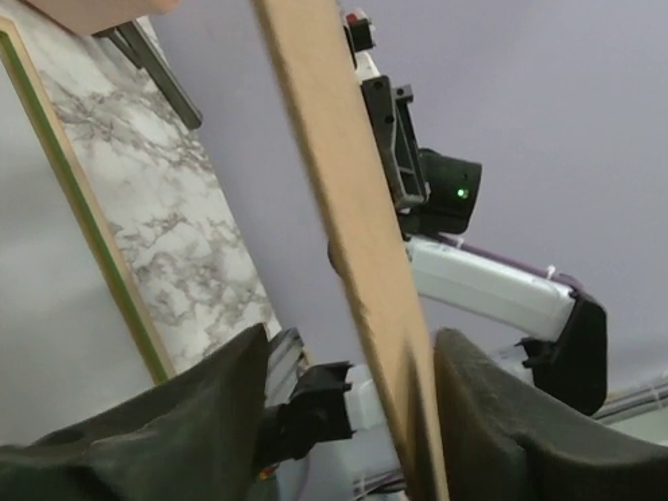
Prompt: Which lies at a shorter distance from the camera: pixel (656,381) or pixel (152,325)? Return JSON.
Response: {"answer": "pixel (152,325)"}

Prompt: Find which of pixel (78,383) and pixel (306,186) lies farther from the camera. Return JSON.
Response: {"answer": "pixel (306,186)"}

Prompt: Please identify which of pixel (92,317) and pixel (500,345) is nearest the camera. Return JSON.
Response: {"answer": "pixel (92,317)"}

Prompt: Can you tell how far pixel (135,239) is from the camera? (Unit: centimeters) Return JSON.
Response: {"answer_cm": 57.9}

